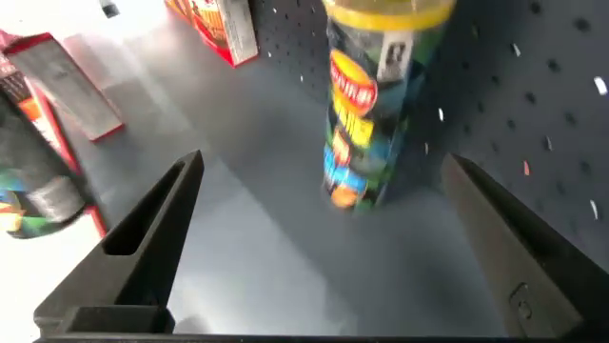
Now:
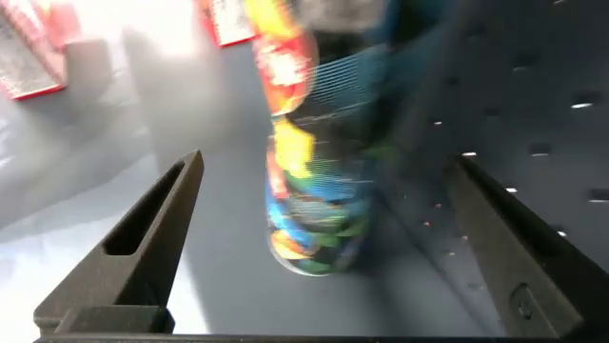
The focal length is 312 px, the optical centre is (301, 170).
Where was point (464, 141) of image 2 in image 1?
[446, 107]
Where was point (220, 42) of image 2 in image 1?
[233, 64]
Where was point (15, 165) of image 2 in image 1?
[118, 190]
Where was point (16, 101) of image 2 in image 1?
[92, 143]
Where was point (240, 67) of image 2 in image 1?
[255, 80]
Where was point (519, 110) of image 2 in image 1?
[473, 85]
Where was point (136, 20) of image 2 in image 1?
[152, 56]
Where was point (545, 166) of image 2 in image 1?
[492, 113]
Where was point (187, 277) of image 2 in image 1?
[279, 236]
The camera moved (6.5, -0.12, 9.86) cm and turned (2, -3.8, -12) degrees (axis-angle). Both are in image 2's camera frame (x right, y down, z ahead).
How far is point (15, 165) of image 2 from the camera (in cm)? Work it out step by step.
In image 1: (118, 190)
Lens distortion: small
Corrected for the turn = (118, 190) rotated by (-2, 3.8, 12) degrees = (143, 165)
Parallax in x = 143 - 15 = 128 px
Pixels from centre = 143 - 301 = -158 px
Depth = (focal length · move right - pixels from centre · move ahead) / parallax = (312 · 6.5 - (-158) · 9.86) / 128 = (2028 - (-1557.88)) / 128 = 3585.88 / 128 = 28.0 cm
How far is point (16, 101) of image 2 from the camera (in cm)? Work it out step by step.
In image 1: (92, 143)
Lens distortion: small
Corrected for the turn = (92, 143) rotated by (-2, 3.8, 12) degrees = (130, 116)
Parallax in x = 130 - 16 = 114 px
Pixels from centre = 130 - 301 = -171 px
Depth = (focal length · move right - pixels from centre · move ahead) / parallax = (312 · 6.5 - (-171) · 9.86) / 114 = (2028 - (-1686.06)) / 114 = 3714.06 / 114 = 32.6 cm
